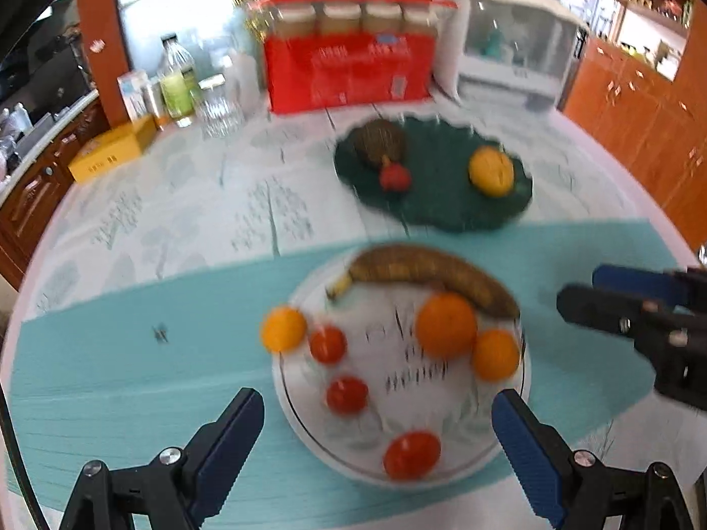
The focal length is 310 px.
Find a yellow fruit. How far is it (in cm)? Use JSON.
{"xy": [284, 325], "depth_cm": 21.1}
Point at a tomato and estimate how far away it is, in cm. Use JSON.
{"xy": [414, 452], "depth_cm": 17.2}
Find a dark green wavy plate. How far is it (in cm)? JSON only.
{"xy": [441, 197], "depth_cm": 32.1}
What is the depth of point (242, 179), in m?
0.34
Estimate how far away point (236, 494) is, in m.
0.17
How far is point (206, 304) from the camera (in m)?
0.24
